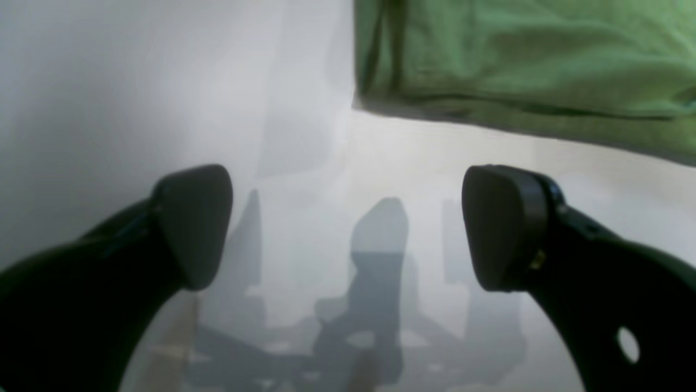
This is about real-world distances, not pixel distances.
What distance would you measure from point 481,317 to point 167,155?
0.178 m

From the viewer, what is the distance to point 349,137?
148mm

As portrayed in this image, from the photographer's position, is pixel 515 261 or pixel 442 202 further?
pixel 442 202

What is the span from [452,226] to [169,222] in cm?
13.2

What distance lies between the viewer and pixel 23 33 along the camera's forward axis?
122mm

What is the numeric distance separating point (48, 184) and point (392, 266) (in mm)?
159

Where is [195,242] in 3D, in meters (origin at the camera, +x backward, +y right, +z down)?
(-0.075, -0.040, 0.011)

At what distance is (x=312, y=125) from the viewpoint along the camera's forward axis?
0.473ft

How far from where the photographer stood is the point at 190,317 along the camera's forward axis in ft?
0.448

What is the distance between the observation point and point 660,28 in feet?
0.599

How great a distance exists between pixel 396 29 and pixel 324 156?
0.221 ft

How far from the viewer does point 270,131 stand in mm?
141

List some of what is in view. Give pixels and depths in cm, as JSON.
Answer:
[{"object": "green hem", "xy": [516, 115], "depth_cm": 16.1}]

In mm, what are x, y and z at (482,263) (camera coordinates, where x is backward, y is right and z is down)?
(-81, 35, 18)

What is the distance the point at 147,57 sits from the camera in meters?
0.131

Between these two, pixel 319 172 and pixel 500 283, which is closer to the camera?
pixel 500 283

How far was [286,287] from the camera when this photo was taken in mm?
143

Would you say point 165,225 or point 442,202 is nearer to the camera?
point 165,225
